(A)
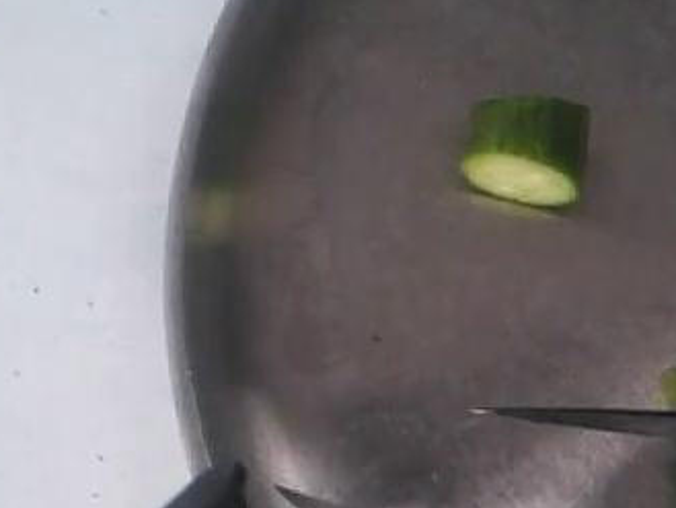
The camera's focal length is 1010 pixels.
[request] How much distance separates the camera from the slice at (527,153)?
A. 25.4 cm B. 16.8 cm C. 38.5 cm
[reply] B
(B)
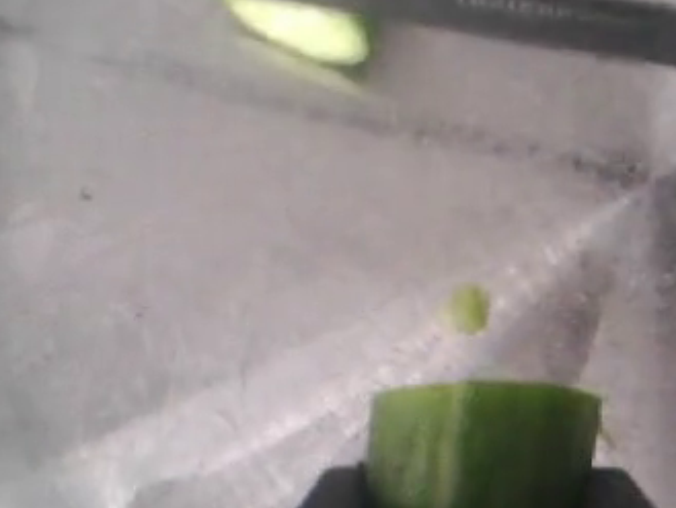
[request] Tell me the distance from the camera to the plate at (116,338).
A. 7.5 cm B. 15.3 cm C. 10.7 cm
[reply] B
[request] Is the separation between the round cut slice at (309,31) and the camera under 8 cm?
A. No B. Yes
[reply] A
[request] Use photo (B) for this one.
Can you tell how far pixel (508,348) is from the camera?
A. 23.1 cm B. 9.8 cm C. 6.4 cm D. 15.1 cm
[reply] D
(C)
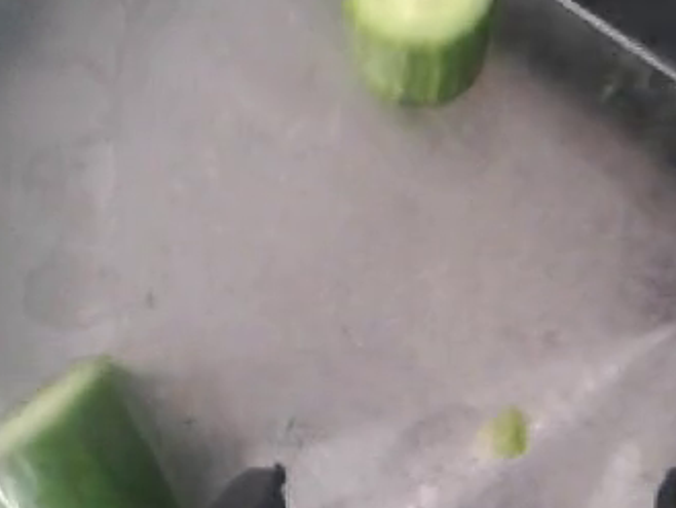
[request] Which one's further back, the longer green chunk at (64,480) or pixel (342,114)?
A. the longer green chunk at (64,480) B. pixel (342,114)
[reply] B
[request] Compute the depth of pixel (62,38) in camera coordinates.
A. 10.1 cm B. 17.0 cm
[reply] B
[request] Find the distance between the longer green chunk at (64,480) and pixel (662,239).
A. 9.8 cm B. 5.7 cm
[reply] A
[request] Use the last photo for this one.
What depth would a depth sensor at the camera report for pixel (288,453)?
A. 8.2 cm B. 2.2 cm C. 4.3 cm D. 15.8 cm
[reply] D
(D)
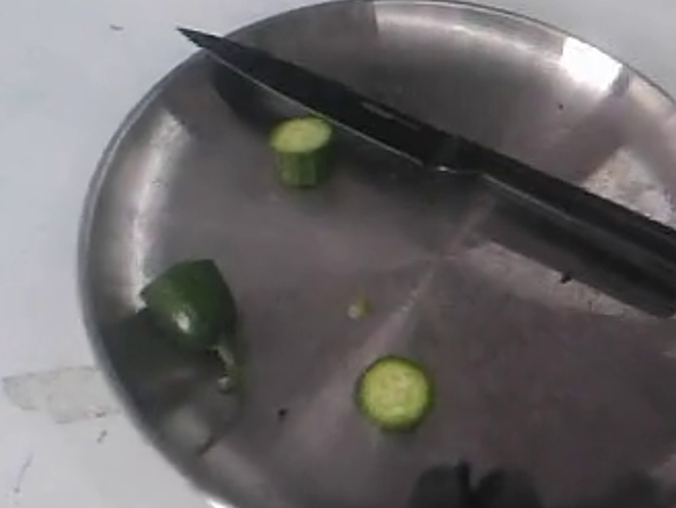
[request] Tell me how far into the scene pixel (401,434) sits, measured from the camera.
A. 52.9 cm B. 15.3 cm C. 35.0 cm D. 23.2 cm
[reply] C
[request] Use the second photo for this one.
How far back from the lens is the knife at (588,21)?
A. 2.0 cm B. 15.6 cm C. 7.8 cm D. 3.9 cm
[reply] B
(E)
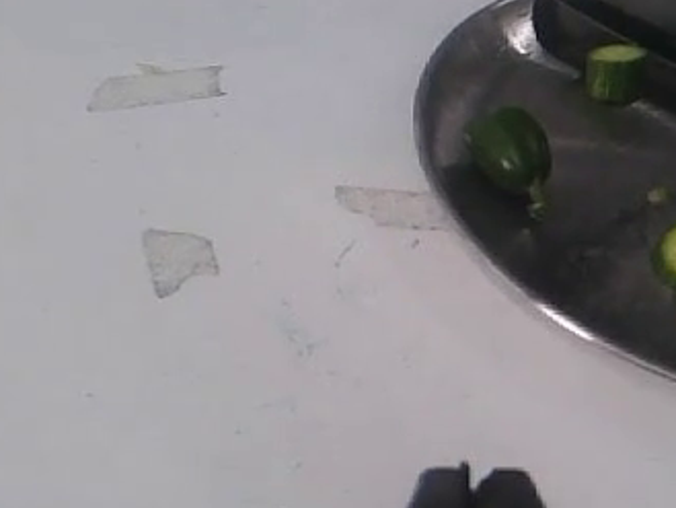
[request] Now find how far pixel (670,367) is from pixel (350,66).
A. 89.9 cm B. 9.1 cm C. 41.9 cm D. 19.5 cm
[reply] D
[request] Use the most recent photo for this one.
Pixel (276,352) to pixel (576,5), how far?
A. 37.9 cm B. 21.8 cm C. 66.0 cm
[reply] B
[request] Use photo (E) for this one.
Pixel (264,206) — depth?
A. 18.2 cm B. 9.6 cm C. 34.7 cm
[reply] C
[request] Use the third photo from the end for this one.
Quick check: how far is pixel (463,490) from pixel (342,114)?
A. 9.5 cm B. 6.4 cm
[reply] B
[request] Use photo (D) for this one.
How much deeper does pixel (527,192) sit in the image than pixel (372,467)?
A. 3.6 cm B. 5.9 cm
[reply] B
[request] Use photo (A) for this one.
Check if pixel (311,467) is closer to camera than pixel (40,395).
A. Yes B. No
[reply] A
